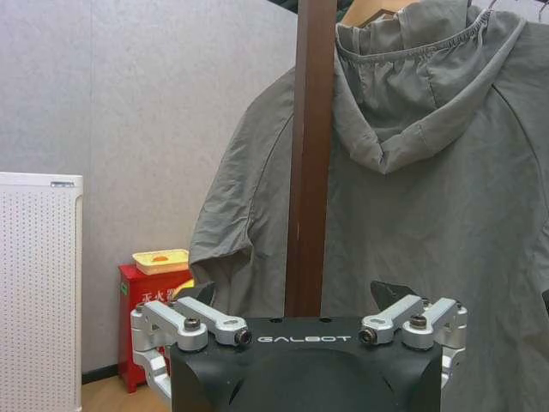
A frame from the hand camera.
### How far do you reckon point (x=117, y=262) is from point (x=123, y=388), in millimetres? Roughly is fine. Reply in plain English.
Around 609 millimeters.

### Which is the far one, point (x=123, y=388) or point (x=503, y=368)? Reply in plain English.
Point (x=123, y=388), it's more distant.

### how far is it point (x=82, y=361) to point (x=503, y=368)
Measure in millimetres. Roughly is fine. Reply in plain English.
Close to 1826 millimeters.

